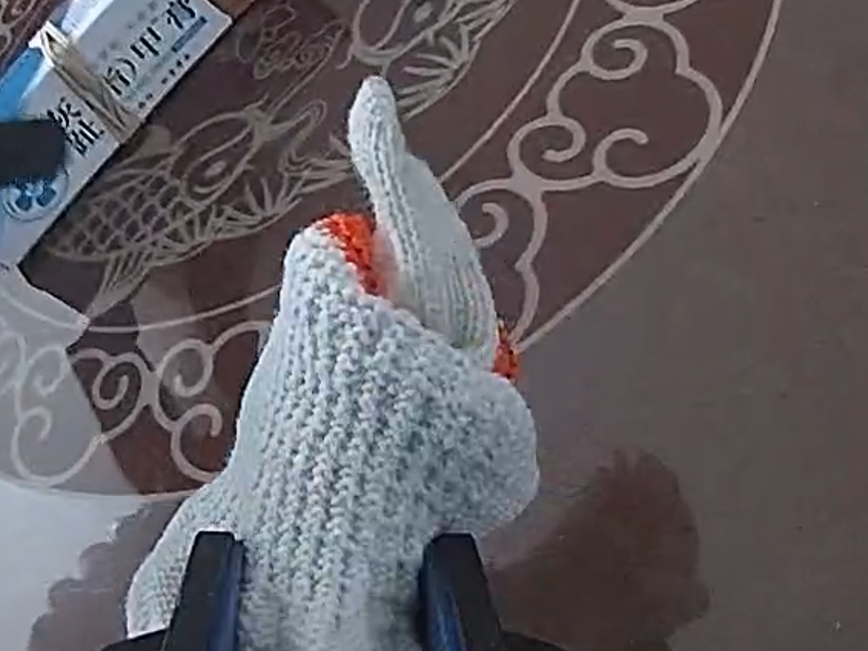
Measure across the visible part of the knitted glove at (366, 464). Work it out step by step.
True span: about 3.6 cm
Endpoints: (239, 406), (497, 525)
Apparent span = sqrt((497 - 239)^2 + (525 - 406)^2) = 284 px
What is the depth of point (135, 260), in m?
0.283
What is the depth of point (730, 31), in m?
0.208
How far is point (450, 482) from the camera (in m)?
0.112
